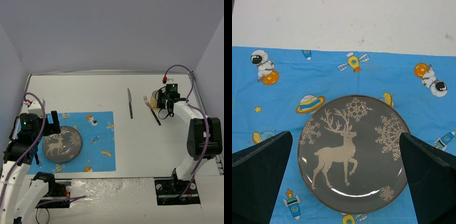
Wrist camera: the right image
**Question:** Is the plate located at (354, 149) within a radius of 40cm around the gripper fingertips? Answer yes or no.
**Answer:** yes

